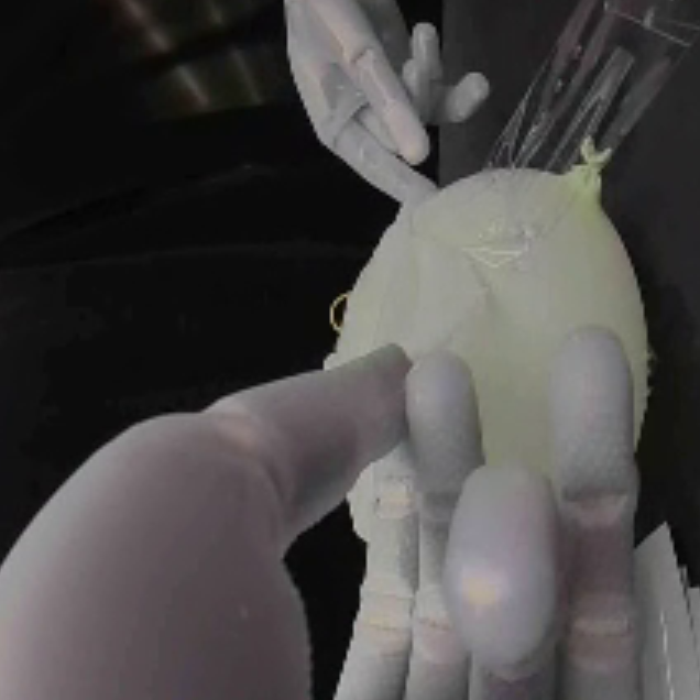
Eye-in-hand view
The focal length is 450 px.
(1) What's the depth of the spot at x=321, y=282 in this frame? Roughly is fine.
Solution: In camera coordinates, the spot at x=321, y=282 has a depth of 118 centimetres.
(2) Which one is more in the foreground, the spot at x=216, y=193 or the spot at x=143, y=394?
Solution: Out of the spot at x=216, y=193 and the spot at x=143, y=394, closest to the camera is the spot at x=143, y=394.
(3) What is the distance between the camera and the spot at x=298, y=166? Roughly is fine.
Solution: The range from the camera to the spot at x=298, y=166 is 134 centimetres.
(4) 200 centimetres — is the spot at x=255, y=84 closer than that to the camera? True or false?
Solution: True
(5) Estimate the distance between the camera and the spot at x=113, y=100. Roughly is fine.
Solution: Along the camera's viewing axis, the spot at x=113, y=100 is 120 centimetres out.
